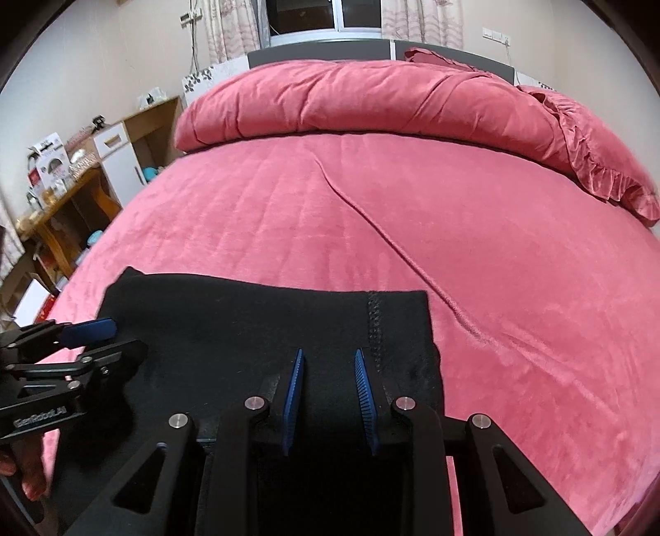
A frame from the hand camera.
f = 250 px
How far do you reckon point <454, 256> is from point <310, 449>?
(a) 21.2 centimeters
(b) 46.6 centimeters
a

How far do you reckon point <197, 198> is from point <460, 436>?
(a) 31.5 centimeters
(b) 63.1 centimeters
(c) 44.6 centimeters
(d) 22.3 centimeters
c

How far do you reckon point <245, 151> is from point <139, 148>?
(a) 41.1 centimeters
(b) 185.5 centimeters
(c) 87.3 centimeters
b

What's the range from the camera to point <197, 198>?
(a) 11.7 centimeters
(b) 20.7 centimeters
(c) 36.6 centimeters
c

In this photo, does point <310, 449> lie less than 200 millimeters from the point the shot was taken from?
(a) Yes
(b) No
a

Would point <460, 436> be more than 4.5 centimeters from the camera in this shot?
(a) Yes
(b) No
a

